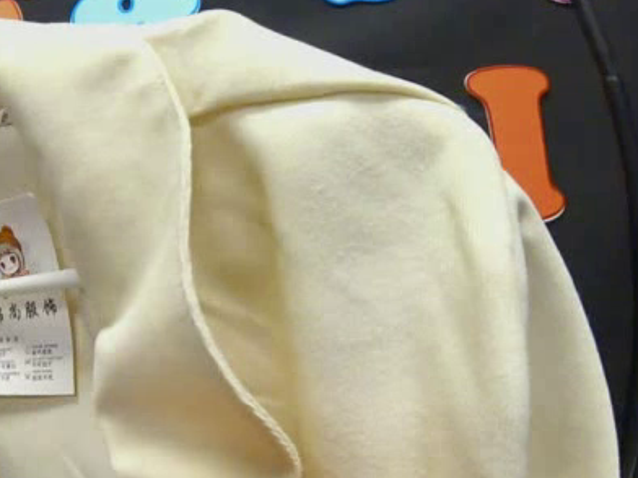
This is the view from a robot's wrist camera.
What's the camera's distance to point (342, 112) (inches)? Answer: 5.5 inches.
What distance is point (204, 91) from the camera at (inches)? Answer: Estimated at 5.6 inches.
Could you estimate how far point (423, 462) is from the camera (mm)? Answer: Approximately 122 millimetres.
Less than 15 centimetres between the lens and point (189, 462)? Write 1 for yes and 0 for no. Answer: 1
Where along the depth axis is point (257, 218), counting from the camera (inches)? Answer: Approximately 5.6 inches.
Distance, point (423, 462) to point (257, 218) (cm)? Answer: Straight line: 8.7 centimetres.
